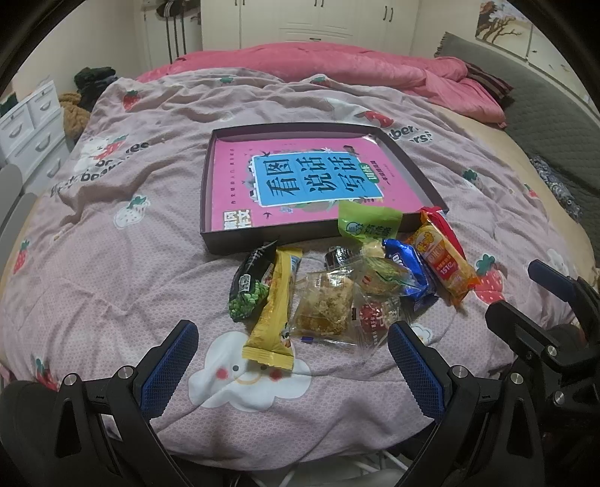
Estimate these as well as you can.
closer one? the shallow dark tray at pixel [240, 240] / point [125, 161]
The shallow dark tray at pixel [240, 240].

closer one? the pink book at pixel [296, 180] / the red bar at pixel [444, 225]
The red bar.

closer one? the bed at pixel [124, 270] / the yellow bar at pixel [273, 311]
The yellow bar.

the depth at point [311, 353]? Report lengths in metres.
0.178 metres.

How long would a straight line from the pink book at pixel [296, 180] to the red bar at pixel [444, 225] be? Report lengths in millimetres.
196 millimetres.

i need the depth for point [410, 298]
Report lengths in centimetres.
17.8 centimetres.

